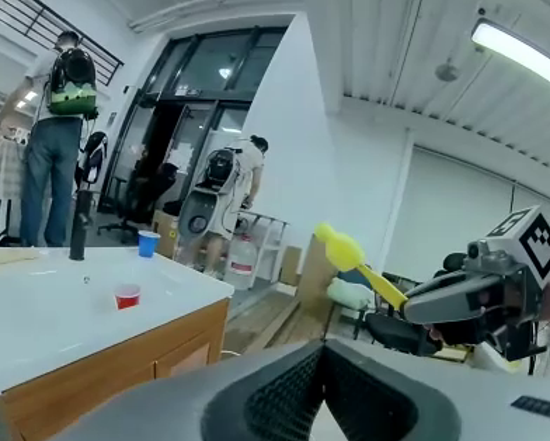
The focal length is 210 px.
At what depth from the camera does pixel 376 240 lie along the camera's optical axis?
2431mm

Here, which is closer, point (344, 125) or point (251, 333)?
point (251, 333)

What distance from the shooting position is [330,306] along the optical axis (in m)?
2.353

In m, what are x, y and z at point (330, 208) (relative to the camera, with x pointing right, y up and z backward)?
(0.704, 0.161, -2.660)

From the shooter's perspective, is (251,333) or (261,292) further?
(261,292)

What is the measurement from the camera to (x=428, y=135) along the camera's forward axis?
2.304 metres

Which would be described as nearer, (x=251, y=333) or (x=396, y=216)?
(x=251, y=333)

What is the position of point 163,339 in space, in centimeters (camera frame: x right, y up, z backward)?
(-24.0, -23.6, -39.2)

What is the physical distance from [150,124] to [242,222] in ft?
12.245

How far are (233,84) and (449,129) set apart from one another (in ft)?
12.233

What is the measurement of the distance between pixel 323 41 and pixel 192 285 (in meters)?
2.238

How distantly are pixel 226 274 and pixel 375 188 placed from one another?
6.693 ft

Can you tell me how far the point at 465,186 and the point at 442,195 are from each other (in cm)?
41.6

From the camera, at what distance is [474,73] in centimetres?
127.1

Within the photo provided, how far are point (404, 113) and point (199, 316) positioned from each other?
323.4 cm

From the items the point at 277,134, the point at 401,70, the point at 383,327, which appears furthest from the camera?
the point at 277,134

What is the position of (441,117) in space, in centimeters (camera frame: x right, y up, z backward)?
(215.2, 147.6, -217.6)

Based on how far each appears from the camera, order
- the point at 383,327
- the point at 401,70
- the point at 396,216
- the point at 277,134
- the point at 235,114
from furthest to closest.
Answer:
1. the point at 235,114
2. the point at 277,134
3. the point at 396,216
4. the point at 401,70
5. the point at 383,327

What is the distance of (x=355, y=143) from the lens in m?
2.641

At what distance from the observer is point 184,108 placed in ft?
13.435

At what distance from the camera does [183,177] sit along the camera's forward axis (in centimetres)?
386.8

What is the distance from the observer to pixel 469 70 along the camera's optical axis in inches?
50.60

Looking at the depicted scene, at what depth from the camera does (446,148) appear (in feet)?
7.398
